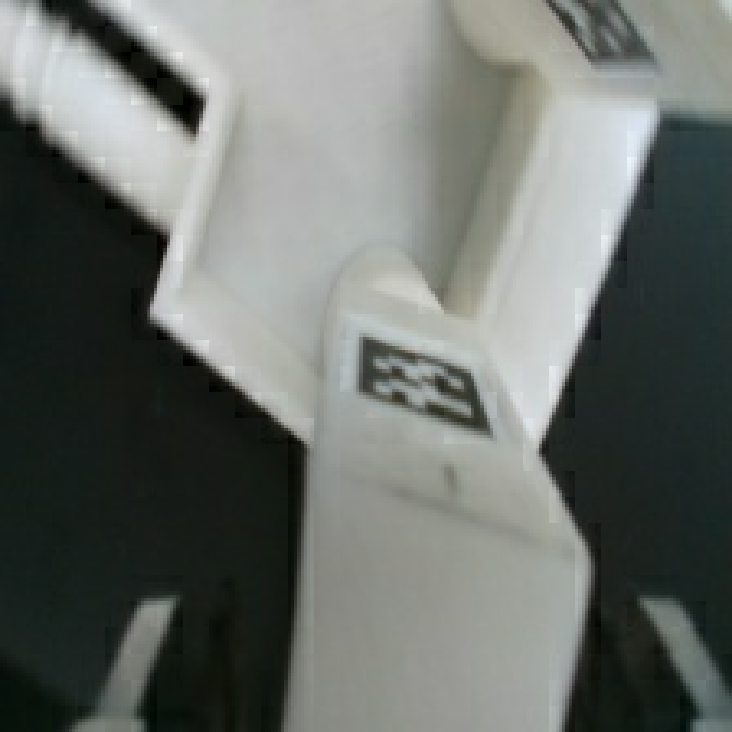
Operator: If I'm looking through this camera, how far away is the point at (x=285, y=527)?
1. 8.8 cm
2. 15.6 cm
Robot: 2
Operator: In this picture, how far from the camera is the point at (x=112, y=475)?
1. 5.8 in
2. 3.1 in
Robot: 1
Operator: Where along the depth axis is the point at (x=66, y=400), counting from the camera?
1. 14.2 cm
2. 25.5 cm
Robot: 1
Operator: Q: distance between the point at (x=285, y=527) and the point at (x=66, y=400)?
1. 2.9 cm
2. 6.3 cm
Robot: 2
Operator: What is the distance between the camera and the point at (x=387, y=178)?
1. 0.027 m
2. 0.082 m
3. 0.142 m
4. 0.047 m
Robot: 3
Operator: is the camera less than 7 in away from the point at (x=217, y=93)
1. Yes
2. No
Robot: 1
